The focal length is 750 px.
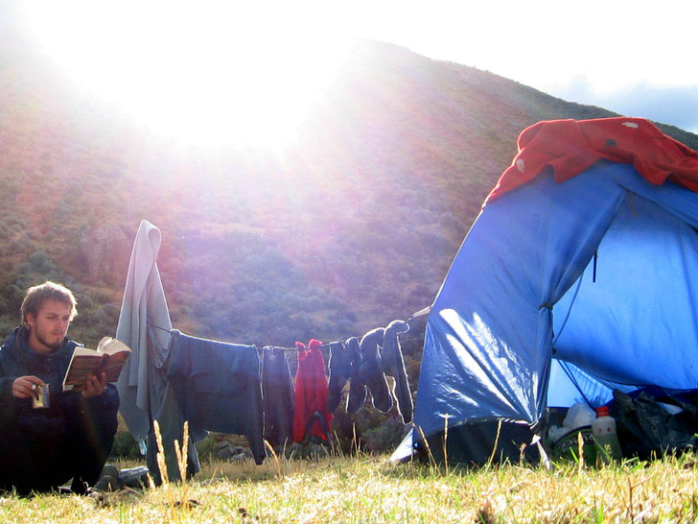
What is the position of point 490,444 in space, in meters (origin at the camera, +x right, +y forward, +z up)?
(0.94, 5.04, -1.21)

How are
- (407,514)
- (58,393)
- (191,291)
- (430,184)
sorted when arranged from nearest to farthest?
(407,514) < (58,393) < (191,291) < (430,184)

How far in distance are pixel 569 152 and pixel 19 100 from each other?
3219 cm

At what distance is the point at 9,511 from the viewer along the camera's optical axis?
3072 mm

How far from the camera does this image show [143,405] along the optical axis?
5544mm

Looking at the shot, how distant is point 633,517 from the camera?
2052 millimetres

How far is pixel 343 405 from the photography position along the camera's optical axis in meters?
9.55

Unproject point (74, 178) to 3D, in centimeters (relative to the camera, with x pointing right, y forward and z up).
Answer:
(-1024, 2769, 313)

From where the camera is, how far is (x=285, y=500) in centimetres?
293

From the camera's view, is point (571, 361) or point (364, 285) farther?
point (364, 285)

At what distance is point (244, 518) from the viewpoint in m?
2.54

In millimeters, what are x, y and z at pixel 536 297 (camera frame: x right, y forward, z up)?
(1201, 4890, -225)

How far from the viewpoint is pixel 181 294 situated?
21034 millimetres

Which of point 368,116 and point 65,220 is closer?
point 65,220

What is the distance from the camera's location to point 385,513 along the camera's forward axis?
96.5 inches

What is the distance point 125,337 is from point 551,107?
42.1 meters

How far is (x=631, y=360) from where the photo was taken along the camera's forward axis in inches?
256

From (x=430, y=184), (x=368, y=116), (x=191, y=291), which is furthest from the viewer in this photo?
(x=368, y=116)

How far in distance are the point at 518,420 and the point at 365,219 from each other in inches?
965

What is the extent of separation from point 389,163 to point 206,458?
28.4 m

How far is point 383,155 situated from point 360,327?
744 inches

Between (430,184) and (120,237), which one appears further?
(430,184)

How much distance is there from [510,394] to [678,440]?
1.14 meters
